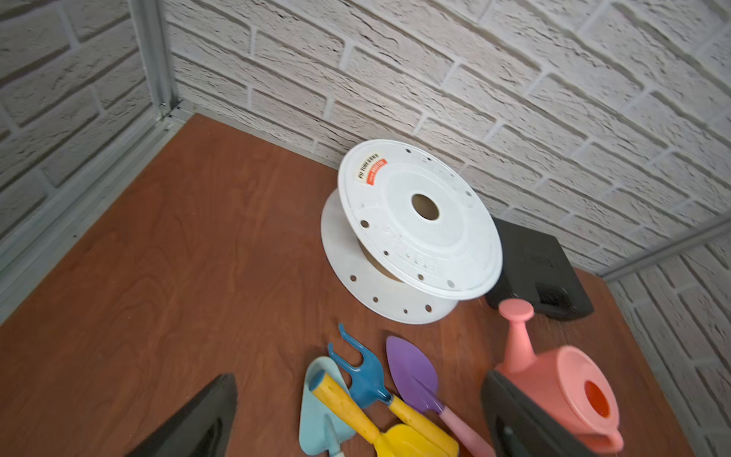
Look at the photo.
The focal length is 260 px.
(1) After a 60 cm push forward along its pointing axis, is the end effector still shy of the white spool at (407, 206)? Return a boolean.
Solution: false
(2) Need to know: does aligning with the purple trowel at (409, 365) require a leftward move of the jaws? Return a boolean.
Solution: false
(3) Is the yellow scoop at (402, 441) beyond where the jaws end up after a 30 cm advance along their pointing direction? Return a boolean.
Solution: false
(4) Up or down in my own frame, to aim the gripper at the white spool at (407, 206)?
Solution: In the gripper frame, the vertical direction toward the white spool at (407, 206) is down.
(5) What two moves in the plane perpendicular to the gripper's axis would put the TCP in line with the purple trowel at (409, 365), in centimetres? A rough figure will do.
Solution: It's 7 cm to the right and 24 cm down.
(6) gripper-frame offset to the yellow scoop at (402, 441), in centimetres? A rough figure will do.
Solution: Measured from the fingertips in gripper coordinates, the yellow scoop at (402, 441) lies 5 cm to the right, 26 cm down and 11 cm forward.
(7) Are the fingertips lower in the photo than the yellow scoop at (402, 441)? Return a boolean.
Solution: False.
